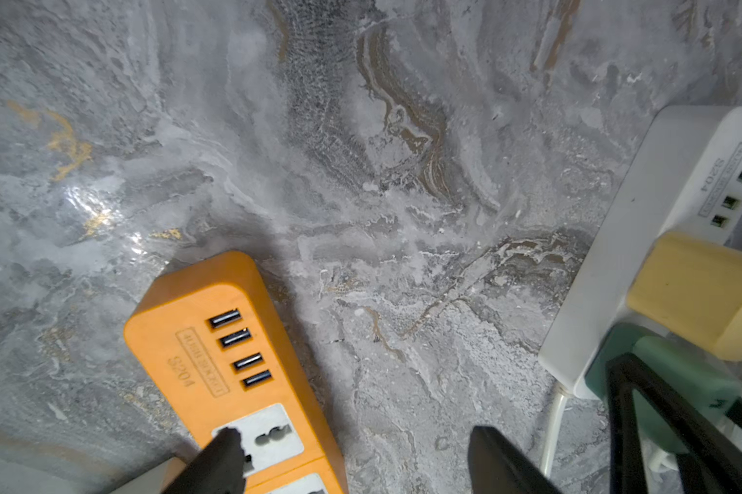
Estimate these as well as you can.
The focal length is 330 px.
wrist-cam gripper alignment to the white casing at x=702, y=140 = Right 16.6cm, up 6.7cm.
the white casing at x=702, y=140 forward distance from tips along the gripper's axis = 10.4cm.
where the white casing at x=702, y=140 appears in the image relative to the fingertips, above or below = Above.
